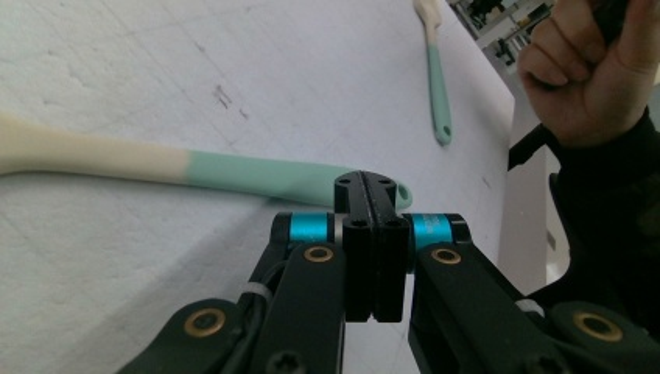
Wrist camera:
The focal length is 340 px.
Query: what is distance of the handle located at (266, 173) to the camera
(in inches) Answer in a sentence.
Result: That's 4.6 inches.
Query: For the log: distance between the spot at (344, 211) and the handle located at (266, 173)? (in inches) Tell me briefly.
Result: Around 1.4 inches, point to point.
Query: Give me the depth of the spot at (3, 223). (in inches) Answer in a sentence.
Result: It's 2.8 inches away.
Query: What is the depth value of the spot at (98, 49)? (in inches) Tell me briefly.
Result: About 3.9 inches.
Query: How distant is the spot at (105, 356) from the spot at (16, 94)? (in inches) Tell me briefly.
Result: Estimated: 2.6 inches.
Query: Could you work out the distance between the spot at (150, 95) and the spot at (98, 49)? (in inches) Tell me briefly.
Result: Estimated: 0.7 inches.
